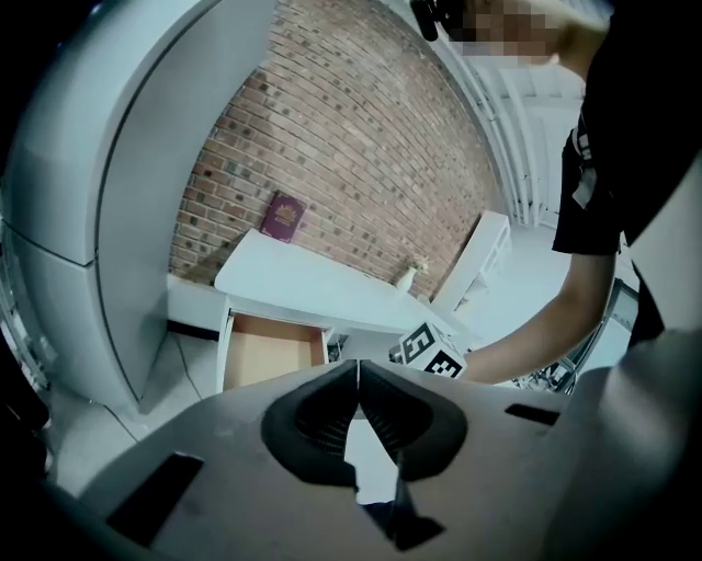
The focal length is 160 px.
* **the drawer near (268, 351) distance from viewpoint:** 469 mm
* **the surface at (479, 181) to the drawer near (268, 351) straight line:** 2156 mm
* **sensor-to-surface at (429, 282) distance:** 1620 mm
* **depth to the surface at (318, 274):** 656 mm
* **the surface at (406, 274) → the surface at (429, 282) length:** 505 mm
